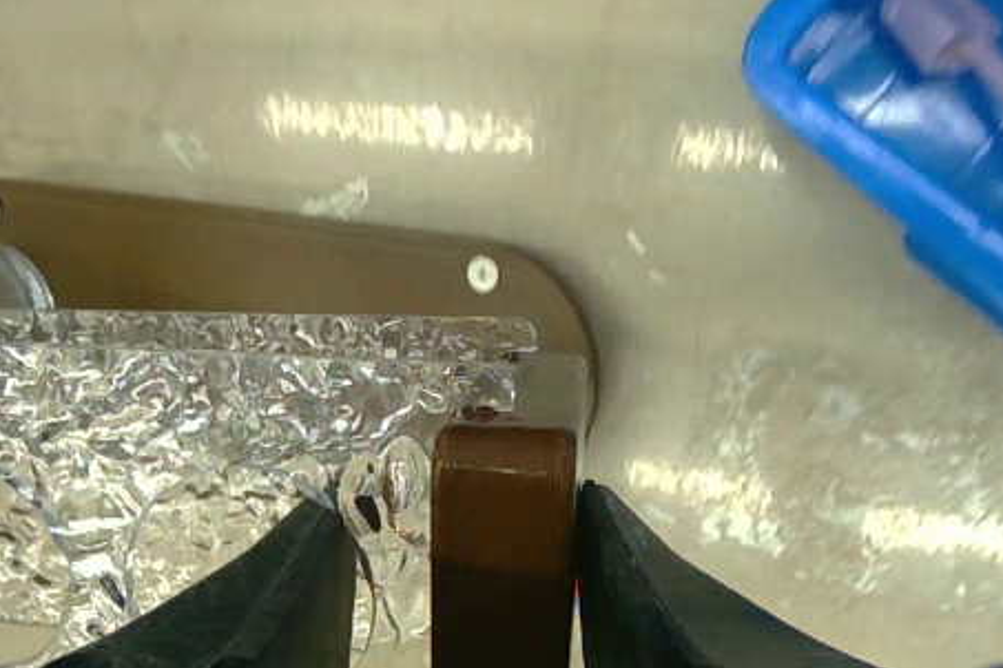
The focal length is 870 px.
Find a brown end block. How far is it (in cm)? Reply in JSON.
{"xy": [505, 478], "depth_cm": 11.1}
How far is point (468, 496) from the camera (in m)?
0.11
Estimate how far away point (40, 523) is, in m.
0.14
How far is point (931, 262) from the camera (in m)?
0.21
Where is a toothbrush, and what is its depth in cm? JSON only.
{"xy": [948, 32], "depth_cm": 23.6}
